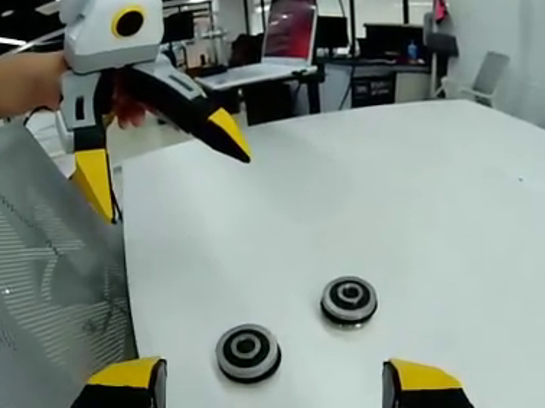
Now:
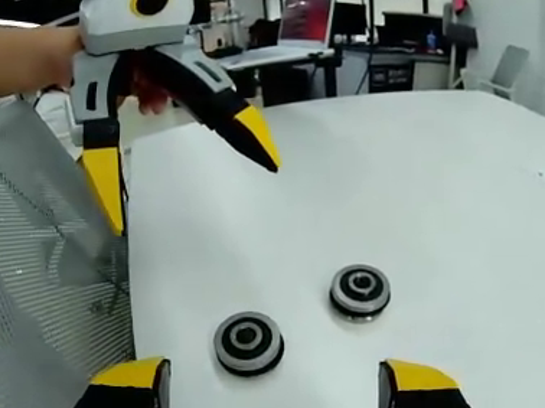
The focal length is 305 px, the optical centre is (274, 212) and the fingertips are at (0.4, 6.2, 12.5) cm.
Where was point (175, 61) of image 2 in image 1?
[151, 76]
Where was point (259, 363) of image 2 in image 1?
[258, 371]
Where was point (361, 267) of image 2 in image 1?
[349, 278]
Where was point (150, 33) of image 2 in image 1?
[128, 53]
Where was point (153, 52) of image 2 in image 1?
[131, 70]
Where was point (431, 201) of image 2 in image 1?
[414, 212]
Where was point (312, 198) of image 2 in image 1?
[298, 213]
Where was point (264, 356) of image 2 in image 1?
[263, 364]
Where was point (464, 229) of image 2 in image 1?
[447, 238]
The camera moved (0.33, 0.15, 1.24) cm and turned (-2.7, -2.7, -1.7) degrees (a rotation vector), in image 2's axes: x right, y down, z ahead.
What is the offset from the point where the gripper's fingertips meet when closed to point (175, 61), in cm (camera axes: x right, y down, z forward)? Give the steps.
Match in image 1: (151, 76)
Lens distortion: too large to triangulate
Estimated depth: about 18.7 cm
Right of the camera: about -7.0 cm
Down from the camera: about -10.6 cm
From the fingertips = (right, down, depth) - fingertips = (-7.0, -10.6, 18.7) - (0.4, 6.2, 12.5) = (-7.4, -16.8, 6.2) cm
Is that point where the fingertips would close? no
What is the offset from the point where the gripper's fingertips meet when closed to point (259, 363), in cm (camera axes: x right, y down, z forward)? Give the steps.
Match in image 1: (258, 371)
Lens distortion: too large to triangulate
Estimated depth: about 16.0 cm
Right of the camera: about -0.9 cm
Down from the camera: about 8.7 cm
From the fingertips = (right, down, depth) - fingertips = (-0.9, 8.7, 16.0) - (0.4, 6.2, 12.5) = (-1.3, 2.5, 3.5) cm
Is that point where the fingertips would close? no
